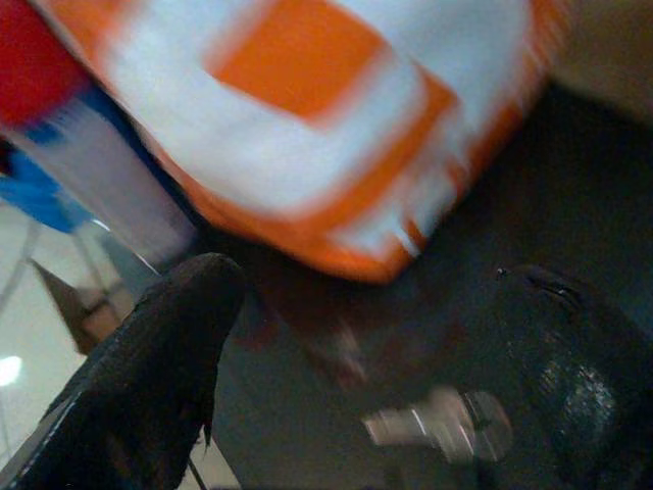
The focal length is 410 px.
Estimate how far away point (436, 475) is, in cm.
21.8
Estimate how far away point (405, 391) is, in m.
0.248
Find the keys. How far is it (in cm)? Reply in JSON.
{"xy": [438, 426], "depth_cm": 23.0}
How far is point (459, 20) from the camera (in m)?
0.190
